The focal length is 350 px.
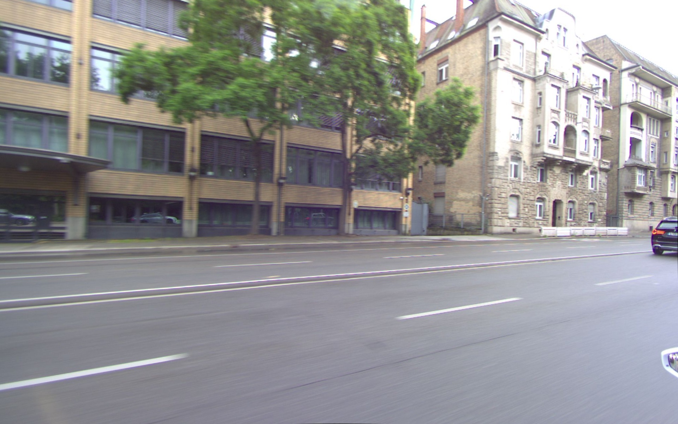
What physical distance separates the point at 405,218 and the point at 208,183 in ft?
55.3

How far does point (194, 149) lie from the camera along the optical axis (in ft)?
73.4

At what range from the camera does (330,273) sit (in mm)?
8105

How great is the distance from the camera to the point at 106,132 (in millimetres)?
20573

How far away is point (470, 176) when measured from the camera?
3185 cm

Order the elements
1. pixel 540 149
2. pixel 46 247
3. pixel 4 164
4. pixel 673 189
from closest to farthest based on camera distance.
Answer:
pixel 46 247, pixel 4 164, pixel 540 149, pixel 673 189

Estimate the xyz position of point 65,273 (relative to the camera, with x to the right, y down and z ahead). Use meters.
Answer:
(-6.29, 1.28, 7.91)

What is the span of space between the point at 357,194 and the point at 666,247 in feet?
62.3

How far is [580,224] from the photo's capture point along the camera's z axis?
31845 millimetres

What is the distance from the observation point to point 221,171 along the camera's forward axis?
2402 cm

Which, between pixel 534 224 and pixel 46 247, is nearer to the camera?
pixel 46 247

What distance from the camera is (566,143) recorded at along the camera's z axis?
114ft

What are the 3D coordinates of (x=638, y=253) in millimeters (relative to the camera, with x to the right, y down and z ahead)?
(12344, 1546, 14442)

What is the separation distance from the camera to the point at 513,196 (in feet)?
104

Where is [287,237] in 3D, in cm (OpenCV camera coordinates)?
(-299, 122, 1914)

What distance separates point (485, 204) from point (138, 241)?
86.4 ft

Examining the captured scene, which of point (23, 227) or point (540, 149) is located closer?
point (23, 227)

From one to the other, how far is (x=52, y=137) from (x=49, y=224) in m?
4.67

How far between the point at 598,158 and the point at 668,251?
27905 mm

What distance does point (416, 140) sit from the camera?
19.7 m

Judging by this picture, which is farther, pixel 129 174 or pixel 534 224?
pixel 534 224

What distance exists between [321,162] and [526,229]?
65.9 ft

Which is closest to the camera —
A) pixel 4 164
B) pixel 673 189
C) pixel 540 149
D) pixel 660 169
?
pixel 4 164
